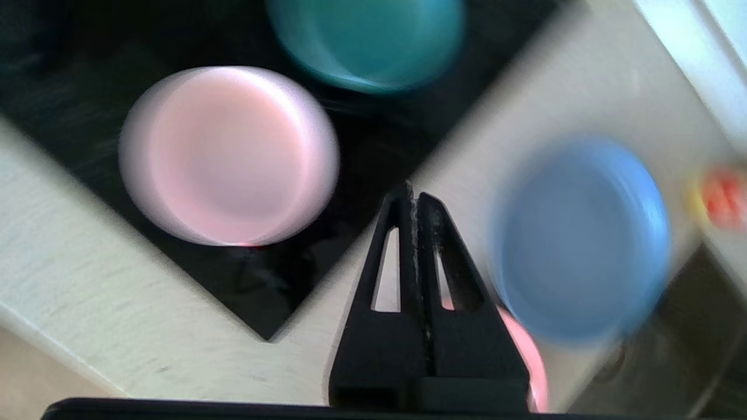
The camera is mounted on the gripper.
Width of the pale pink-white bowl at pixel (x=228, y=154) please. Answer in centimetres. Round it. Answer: 17 cm
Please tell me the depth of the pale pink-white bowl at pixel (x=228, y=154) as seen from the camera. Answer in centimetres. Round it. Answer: 30 cm
